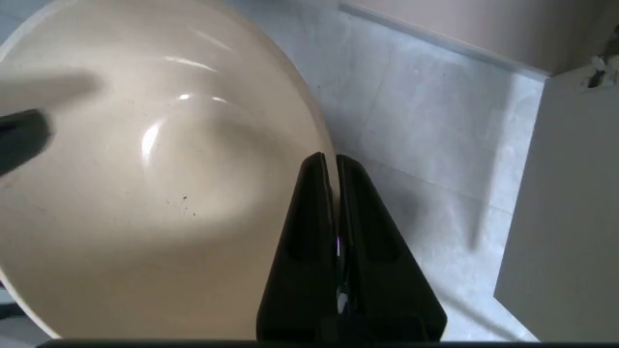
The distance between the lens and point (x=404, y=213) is 68 centimeters.
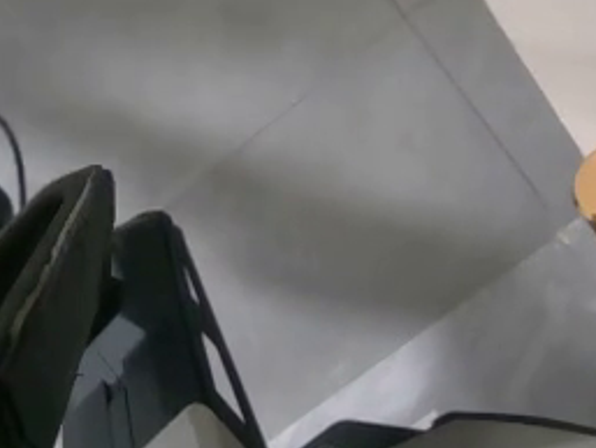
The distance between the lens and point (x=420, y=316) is 97 centimeters.
